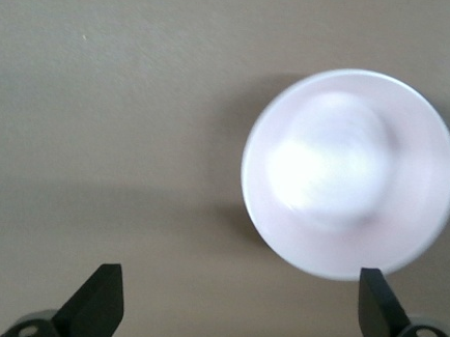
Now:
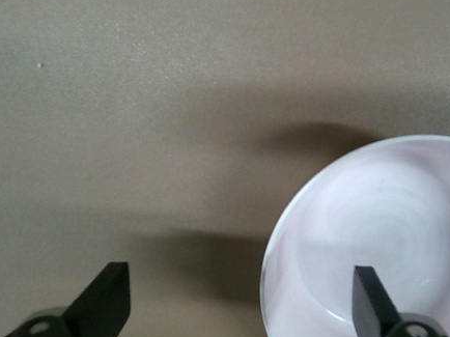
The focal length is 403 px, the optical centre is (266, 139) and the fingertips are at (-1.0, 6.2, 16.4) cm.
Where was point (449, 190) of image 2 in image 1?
[379, 117]
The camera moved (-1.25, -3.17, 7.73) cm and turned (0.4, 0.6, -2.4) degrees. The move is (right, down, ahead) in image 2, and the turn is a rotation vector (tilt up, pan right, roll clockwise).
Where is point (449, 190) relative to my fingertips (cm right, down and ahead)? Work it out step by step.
In image 1: (379, 117)
Lens distortion: small
With the camera's turn undone = (379, 117) rotated by (-0.4, -0.6, 2.4) degrees = (375, 125)
Disparity in x = 375 - 449 = -74 px
Pixels from centre = 375 - 266 = 109 px
Depth = (focal length · move right - pixels from centre · move ahead) / disparity = (403 · (-1.25) - 109 · 7.73) / (-74) = (-503.75 - 842.57) / (-74) = -1346.32 / (-74) = 18.2 cm
Right of the camera = (x - centre x) · depth / focal length = (449 - 266) · 18.2 / 403 = 8.3 cm
Down from the camera = (y - centre y) · depth / focal length = (190 - 139) · 18.2 / 403 = 2.3 cm
Offset = (right, down, depth) - fingertips = (8.3, 2.3, 18.2) - (-1.0, 6.2, 16.4) = (9.3, -3.9, 1.8) cm
If I closed now, would that point be between the fingertips? no
